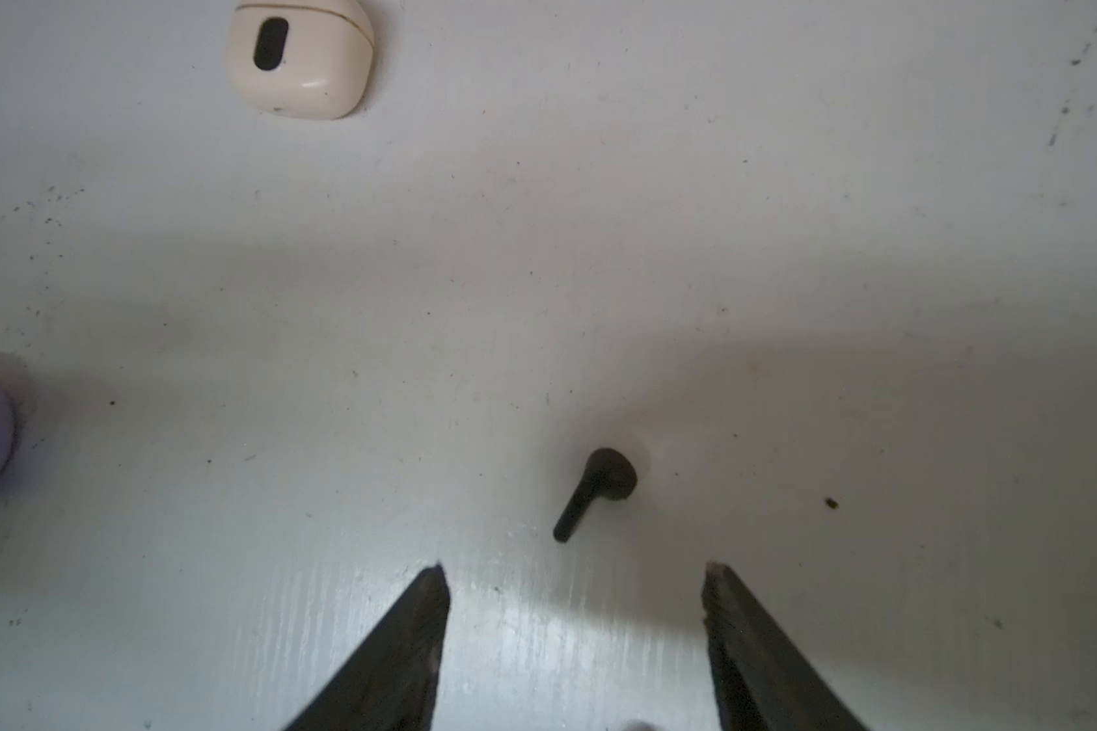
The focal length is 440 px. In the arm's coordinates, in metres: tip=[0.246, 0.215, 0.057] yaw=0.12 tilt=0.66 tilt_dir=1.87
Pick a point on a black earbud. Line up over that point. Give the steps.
Black earbud: pixel (596, 491)
Spot straight below the gripper: (589, 536)
Offset right in the image ≈ 0.004 m
Offset up in the image ≈ 0.014 m
Image right, in the arm's axes = (cos(yaw), sin(yaw)) = (cos(0.12), sin(0.12)) = (0.993, 0.120)
Image up, in the arm's axes = (-sin(yaw), cos(yaw)) = (-0.120, 0.993)
Move = offset right × image right + offset up × image up = 0.004 × (0.993, 0.120) + 0.014 × (-0.120, 0.993) = (0.002, 0.014) m
Goal = tip + move = (0.246, 0.215) + (0.002, 0.014) = (0.248, 0.229) m
Length of the move = √(0.002² + 0.014²) = 0.014 m
Already lined up (within 0.02 m)? 0.014 < 0.02, so yes
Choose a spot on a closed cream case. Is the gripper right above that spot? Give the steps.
Closed cream case: pixel (299, 49)
Spot straight below the gripper: (589, 536)
Offset right in the image ≈ -0.098 m
Offset up in the image ≈ 0.156 m
Image right, in the arm's axes = (cos(yaw), sin(yaw)) = (cos(0.12), sin(0.12)) = (0.993, 0.120)
Image up, in the arm's axes = (-sin(yaw), cos(yaw)) = (-0.120, 0.993)
Move = offset right × image right + offset up × image up = -0.098 × (0.993, 0.120) + 0.156 × (-0.120, 0.993) = (-0.116, 0.143) m
Goal = tip + move = (0.246, 0.215) + (-0.116, 0.143) = (0.130, 0.358) m
Length of the move = √((-0.116)² + 0.143²) = 0.184 m
Lined up (within 0.02 m)? 0.184 ≥ 0.02, so no
